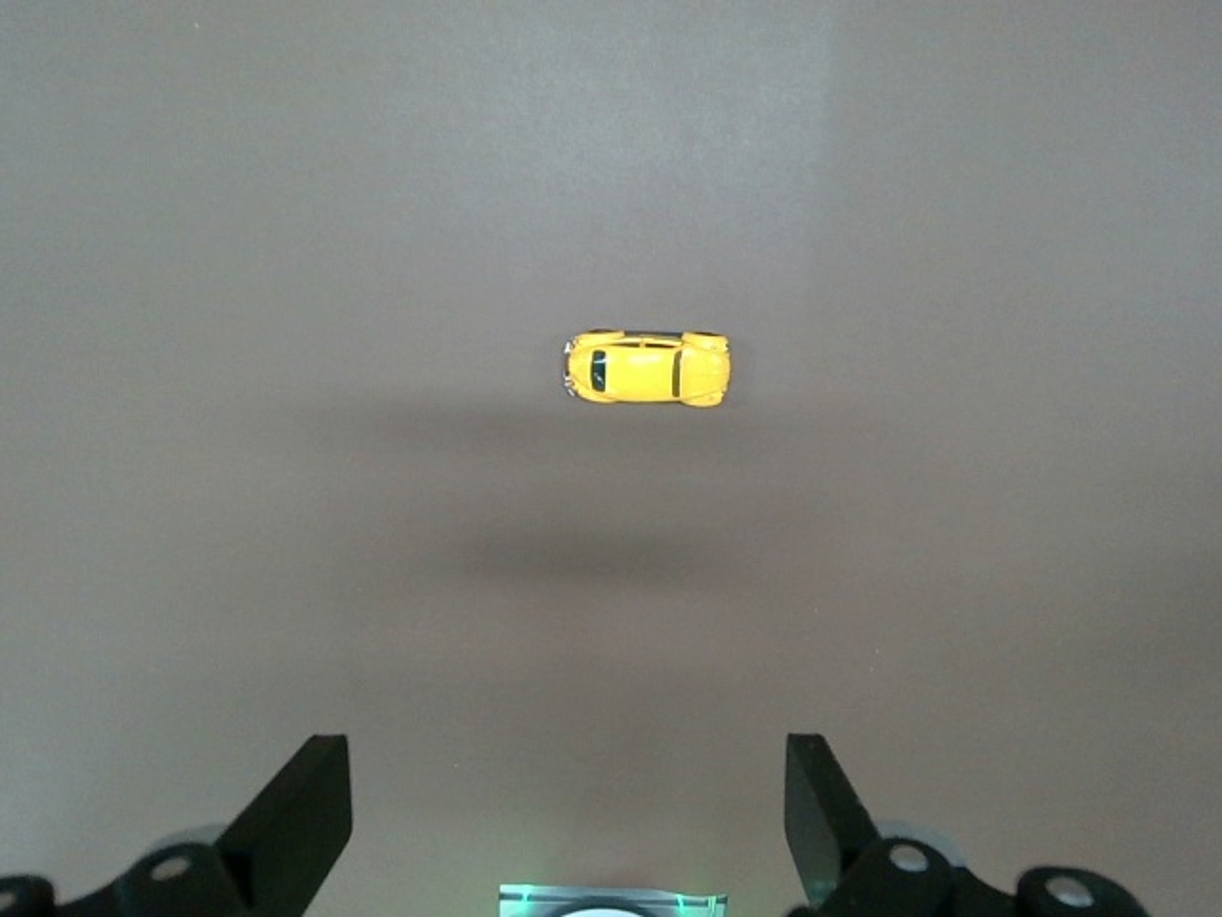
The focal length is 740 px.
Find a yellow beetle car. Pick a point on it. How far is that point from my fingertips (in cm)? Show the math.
Where the fingertips would meet: pixel (570, 746), depth: about 16.4 cm
Yellow beetle car: pixel (613, 367), depth: about 46.8 cm
Forward = object depth - fingertip depth = 46.8 - 16.4 = 30.4 cm
Right of the fingertips: about 0.8 cm
Down from the fingertips: about -12.5 cm
Distance = sqrt(forward^2 + right^2 + down^2) = sqrt(30.4^2 + 0.8^2 + (-12.5)^2) = 32.9 cm
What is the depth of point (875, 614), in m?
0.56
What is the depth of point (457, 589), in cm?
54.2
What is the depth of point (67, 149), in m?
0.45
